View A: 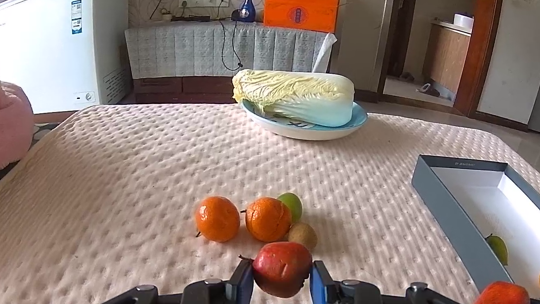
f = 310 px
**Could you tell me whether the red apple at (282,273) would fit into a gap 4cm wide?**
yes

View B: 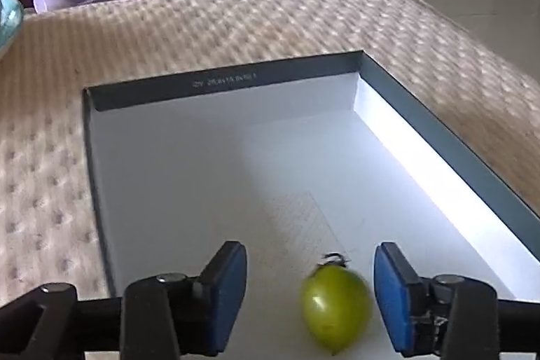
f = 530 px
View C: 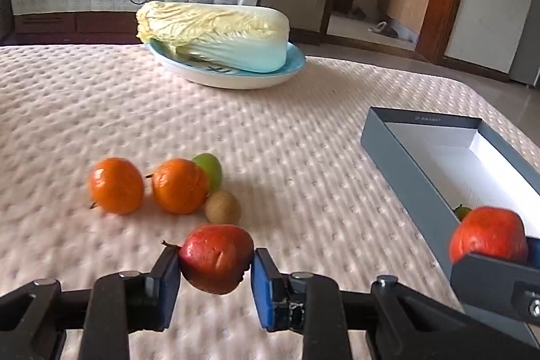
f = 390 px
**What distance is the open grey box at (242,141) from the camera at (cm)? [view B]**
approx. 29.4cm

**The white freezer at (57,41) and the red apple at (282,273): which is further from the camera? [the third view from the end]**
the white freezer

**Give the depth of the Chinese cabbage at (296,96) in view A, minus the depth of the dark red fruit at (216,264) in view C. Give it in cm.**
30.6cm

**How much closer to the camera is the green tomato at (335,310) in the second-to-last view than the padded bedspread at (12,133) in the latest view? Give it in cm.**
14.0cm

